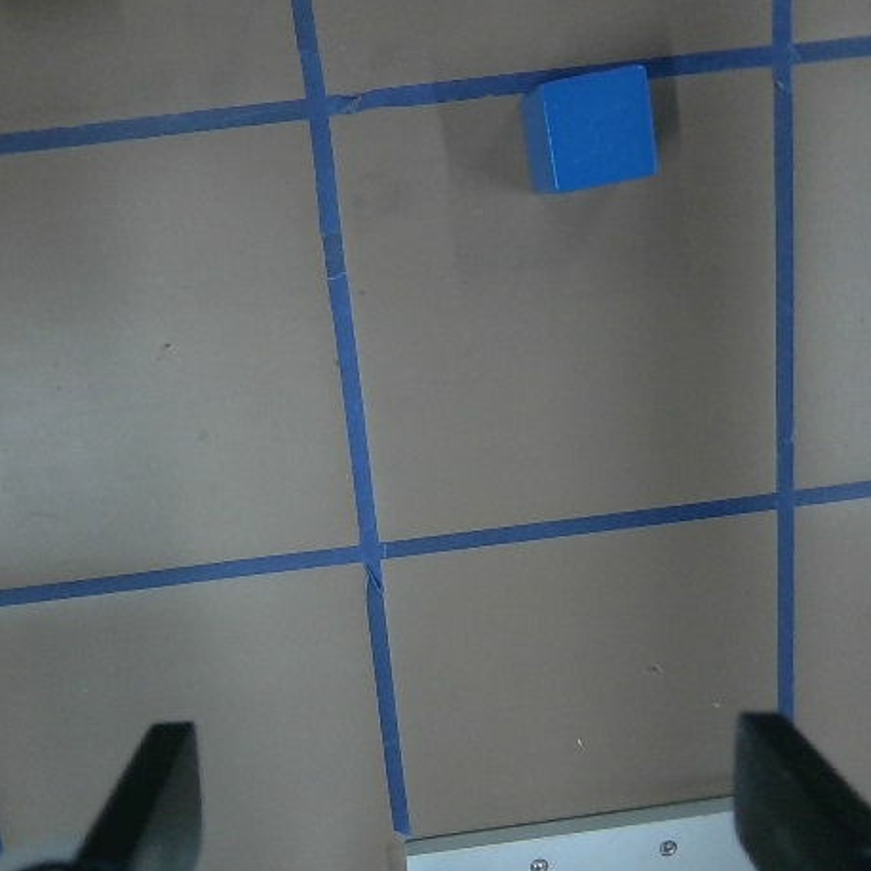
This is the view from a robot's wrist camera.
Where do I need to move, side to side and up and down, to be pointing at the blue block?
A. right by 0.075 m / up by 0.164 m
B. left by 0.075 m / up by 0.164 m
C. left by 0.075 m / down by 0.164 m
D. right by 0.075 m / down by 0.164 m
A. right by 0.075 m / up by 0.164 m
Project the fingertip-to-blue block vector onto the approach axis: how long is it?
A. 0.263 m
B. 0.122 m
A. 0.263 m
